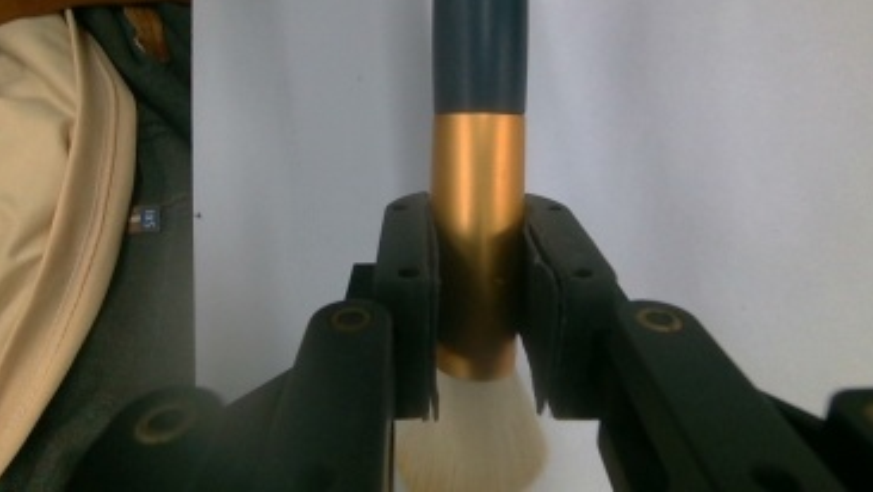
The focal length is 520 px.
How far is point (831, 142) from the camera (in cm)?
16.2
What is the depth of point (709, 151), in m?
0.167
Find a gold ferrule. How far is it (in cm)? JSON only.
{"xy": [478, 175], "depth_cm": 7.6}
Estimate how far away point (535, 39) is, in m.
0.182
